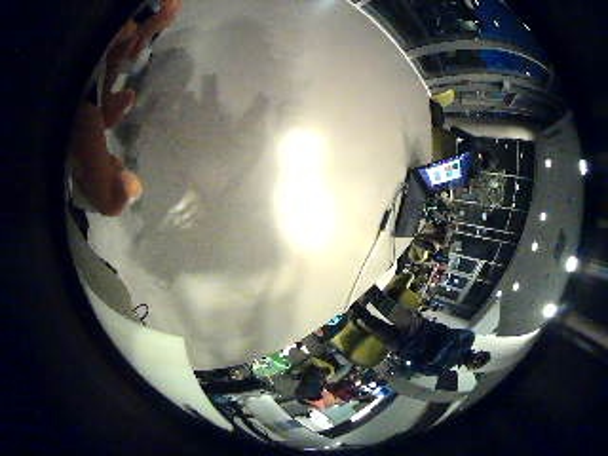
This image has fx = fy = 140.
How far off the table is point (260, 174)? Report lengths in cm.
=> about 0.0 cm
